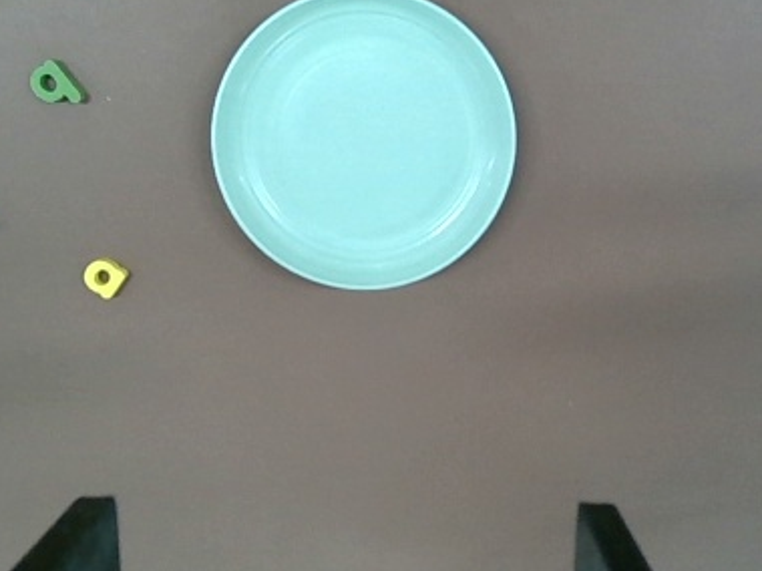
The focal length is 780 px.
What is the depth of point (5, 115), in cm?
52.3
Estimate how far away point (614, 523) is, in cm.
13.6
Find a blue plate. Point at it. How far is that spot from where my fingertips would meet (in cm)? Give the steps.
Where the fingertips would meet: pixel (353, 519), depth ~ 16.4 cm
Blue plate: pixel (362, 113), depth ~ 52.3 cm
Ahead = object depth - fingertip depth = 52.3 - 16.4 = 35.9 cm
Right of the fingertips ~ -1.7 cm
Down from the fingertips ~ -14.2 cm
Distance = sqrt(ahead**2 + right**2 + down**2) = sqrt(35.9**2 + (-1.7)**2 + (-14.2)**2) = 38.6 cm
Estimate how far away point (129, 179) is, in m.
0.535
